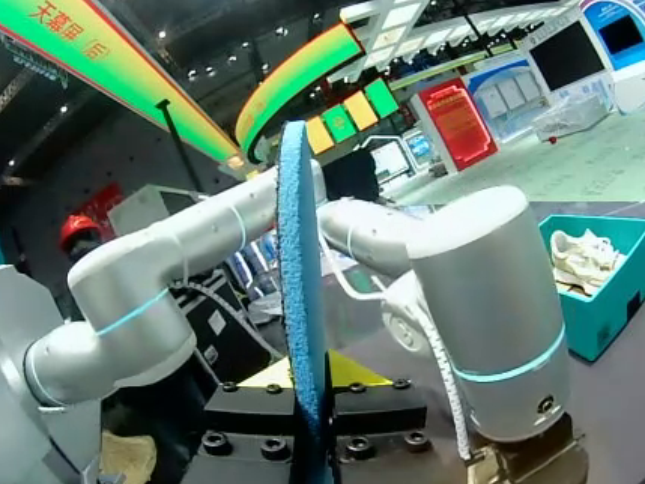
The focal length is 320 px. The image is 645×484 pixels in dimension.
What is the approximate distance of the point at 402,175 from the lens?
797.6 cm

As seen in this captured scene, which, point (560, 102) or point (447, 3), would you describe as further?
point (447, 3)

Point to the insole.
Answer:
[296, 269]

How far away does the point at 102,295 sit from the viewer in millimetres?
308

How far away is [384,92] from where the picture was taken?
7.594 meters

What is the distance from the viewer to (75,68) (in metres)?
3.784

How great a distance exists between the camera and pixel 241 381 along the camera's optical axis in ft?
7.208

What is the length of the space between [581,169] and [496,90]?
15.242 feet

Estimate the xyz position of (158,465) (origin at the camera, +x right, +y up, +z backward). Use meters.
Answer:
(-1.043, -1.449, -1.480)

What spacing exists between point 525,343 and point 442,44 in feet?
33.306

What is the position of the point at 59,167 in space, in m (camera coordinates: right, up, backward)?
(-6.436, 1.808, -5.695)

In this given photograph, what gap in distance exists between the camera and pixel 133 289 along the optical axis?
330 millimetres

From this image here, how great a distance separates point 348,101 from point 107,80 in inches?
228.60

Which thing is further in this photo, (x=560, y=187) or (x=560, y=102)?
(x=560, y=102)

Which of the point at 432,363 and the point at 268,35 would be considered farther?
the point at 268,35

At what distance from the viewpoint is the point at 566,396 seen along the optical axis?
17.2 centimetres

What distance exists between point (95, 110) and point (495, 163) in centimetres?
902.3

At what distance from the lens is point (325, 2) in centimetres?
577.1
